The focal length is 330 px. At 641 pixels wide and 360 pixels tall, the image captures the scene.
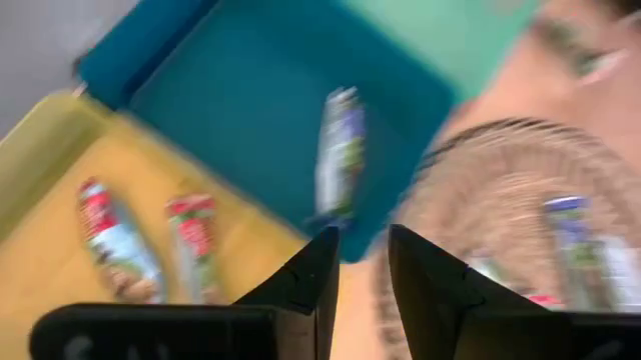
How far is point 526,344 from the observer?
1.56 inches

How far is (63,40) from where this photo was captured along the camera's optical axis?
28.6 cm

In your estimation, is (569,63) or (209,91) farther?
(569,63)

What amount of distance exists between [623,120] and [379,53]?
34.7 centimetres

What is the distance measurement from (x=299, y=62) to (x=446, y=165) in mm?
187

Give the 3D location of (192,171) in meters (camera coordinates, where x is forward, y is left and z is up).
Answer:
(0.238, 0.096, 0.009)

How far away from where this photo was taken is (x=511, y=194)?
13.95 inches

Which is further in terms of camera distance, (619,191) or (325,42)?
(619,191)

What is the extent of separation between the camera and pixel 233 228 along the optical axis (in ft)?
0.96

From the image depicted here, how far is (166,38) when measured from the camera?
29.2cm

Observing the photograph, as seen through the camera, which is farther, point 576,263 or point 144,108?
point 576,263

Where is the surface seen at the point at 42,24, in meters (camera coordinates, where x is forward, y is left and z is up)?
(0.285, 0.249, 0.142)

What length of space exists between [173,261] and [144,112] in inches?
5.34

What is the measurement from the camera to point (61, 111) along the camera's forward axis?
0.758 ft

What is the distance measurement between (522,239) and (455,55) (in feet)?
0.72

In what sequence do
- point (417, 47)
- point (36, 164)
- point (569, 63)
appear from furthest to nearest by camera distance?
point (569, 63), point (417, 47), point (36, 164)

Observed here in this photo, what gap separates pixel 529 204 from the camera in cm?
35.7

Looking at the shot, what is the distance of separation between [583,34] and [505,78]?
14.4 centimetres

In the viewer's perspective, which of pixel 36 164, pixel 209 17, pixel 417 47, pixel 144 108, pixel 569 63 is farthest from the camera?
pixel 569 63

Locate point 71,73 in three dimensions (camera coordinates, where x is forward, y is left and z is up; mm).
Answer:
(283, 223, 98)

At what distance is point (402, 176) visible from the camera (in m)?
0.29

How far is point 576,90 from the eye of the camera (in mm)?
401

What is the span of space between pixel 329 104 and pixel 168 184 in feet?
0.56
